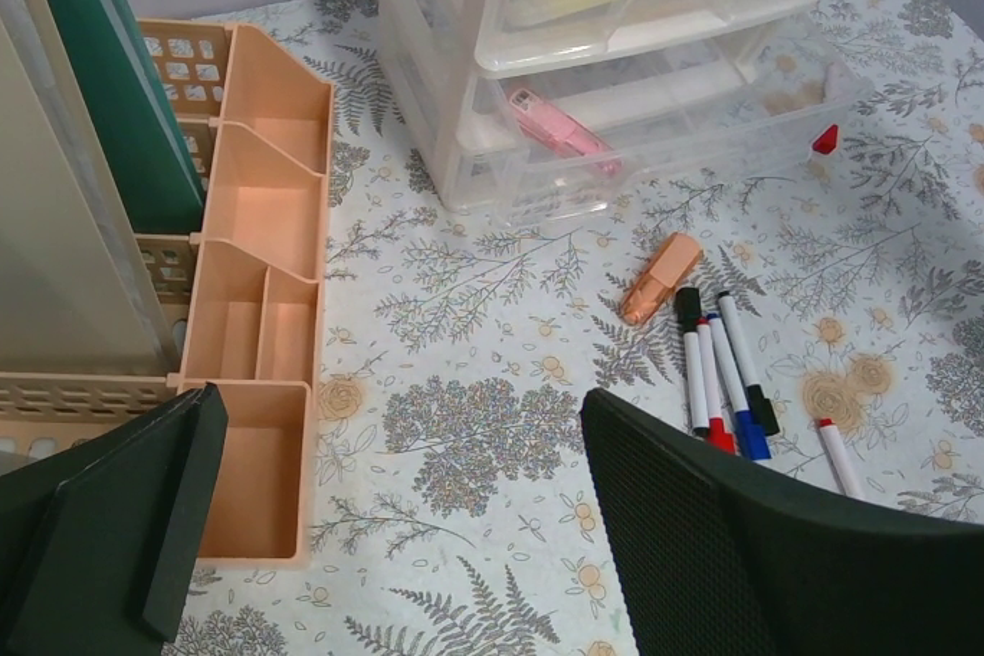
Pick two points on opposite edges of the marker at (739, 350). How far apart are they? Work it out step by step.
Actual size ≈ 10.3 cm
Opposite edges: (719, 293), (771, 435)
Size in the image = √((771 − 719)² + (435 − 293)²) = 151 px
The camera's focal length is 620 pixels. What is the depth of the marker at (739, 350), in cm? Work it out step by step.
Distance = focal length × actual size / size in the image = 620 × 10.3 / 151 = 42.3 cm
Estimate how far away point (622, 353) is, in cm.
42.2
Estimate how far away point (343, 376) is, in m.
0.400
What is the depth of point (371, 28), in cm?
53.0
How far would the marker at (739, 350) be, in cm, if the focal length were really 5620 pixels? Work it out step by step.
Distance = focal length × actual size / size in the image = 5620 × 10.3 / 151 = 383.4 cm
